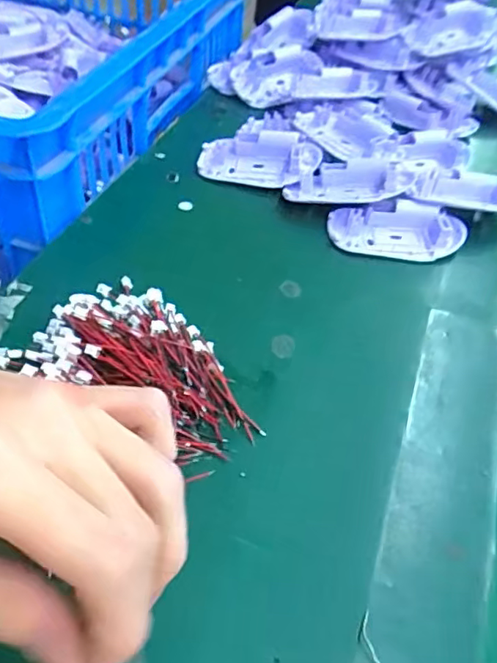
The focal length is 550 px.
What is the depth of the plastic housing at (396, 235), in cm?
39.7
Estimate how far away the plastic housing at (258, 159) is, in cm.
44.5
